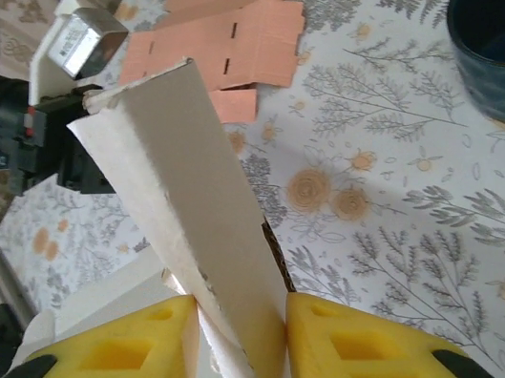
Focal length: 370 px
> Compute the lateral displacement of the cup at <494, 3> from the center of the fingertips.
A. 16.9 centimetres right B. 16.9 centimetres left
A
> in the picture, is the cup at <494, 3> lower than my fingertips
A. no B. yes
A
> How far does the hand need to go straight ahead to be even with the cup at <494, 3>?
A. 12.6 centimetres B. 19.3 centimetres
B
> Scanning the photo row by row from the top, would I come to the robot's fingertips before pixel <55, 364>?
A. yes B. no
A
